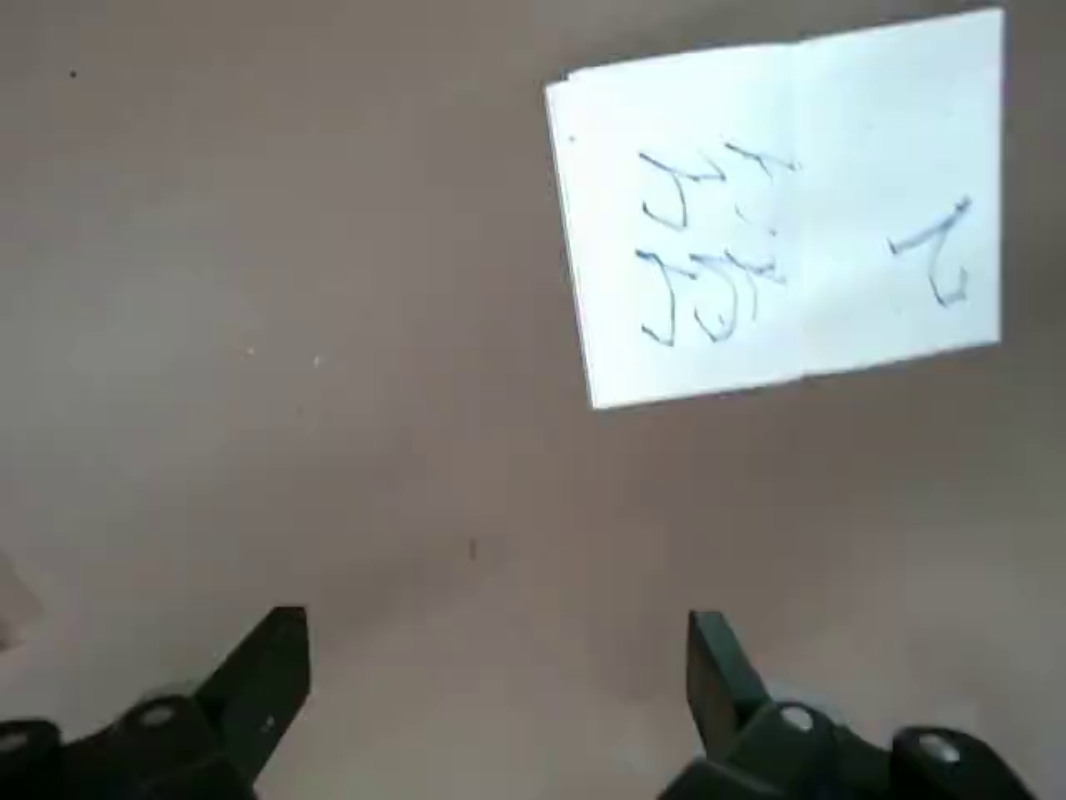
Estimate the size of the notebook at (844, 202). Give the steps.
True span ≈ 28.0 cm
Opposite edges: (568, 242), (1000, 180)
Apparent span = √((1000 - 568)² + (242 - 180)²) = 436 px
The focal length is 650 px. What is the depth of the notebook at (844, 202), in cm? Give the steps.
Distance from the camera = focal length × true span / apparent span = 650 × 28.0 / 436 = 41.7 cm
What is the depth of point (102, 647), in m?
0.494
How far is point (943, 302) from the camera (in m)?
0.431
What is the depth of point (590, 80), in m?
0.394
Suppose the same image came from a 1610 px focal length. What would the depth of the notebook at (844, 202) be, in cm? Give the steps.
Distance from the camera = focal length × true span / apparent span = 1610 × 28.0 / 436 = 103.4 cm
